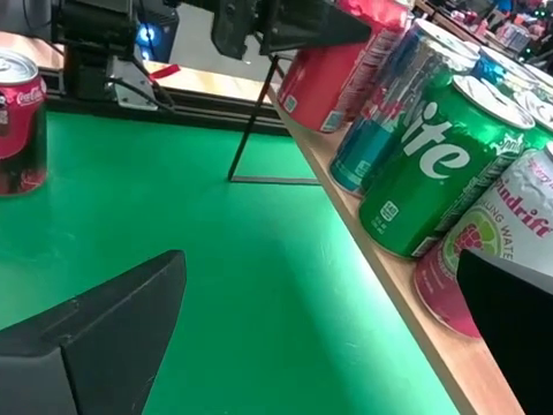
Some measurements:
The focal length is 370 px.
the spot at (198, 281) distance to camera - 14.7 inches
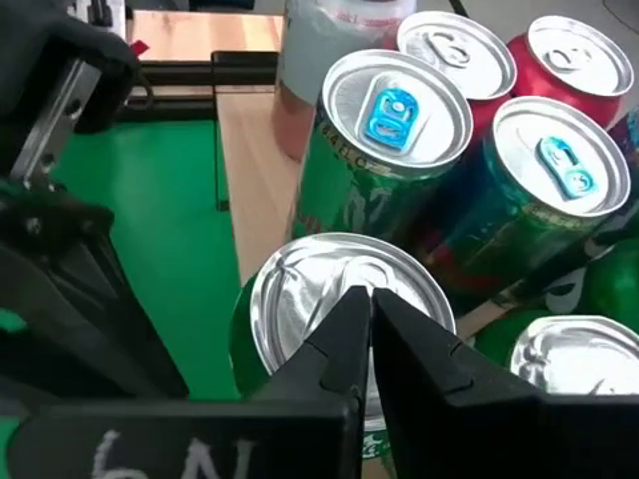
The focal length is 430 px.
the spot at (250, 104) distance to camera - 11.0 inches
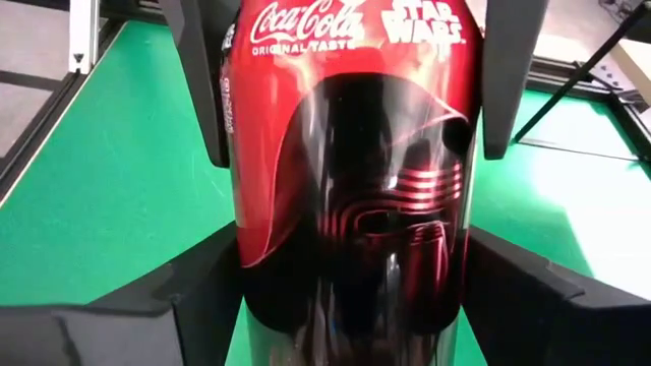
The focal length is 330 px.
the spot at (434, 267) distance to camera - 2.9 inches
